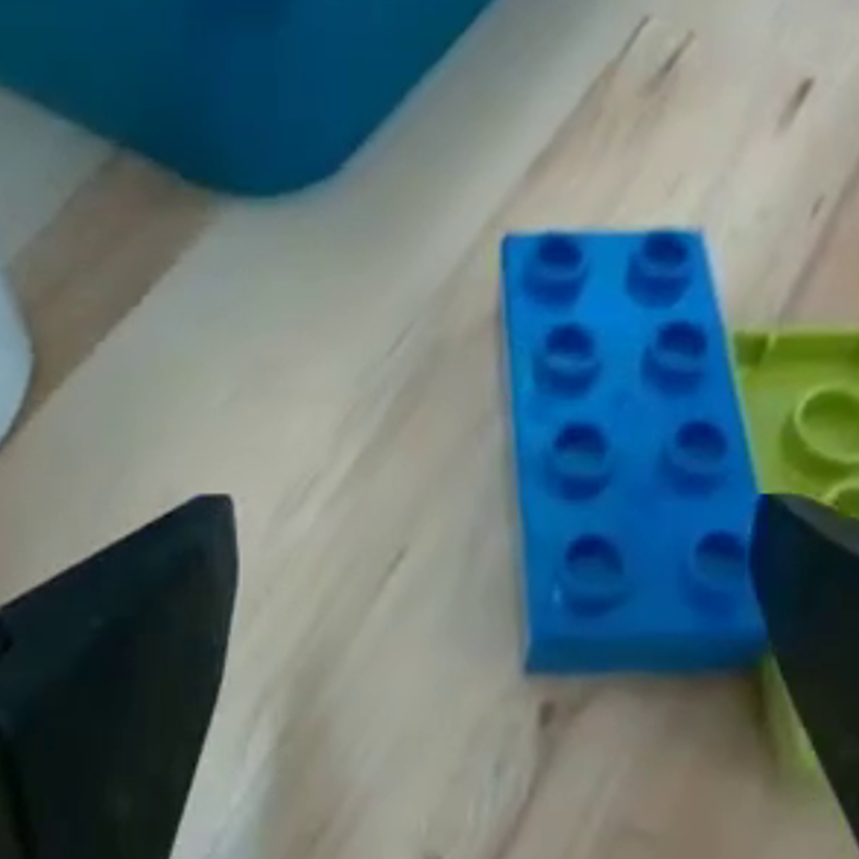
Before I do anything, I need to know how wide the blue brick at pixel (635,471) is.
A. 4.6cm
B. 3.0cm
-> B
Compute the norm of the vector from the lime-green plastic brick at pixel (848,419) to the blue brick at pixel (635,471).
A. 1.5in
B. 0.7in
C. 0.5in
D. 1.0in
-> A
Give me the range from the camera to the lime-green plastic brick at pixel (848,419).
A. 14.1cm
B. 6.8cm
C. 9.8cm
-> A
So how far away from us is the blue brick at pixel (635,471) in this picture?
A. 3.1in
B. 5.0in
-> B
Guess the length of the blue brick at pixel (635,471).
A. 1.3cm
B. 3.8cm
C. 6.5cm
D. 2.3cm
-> C
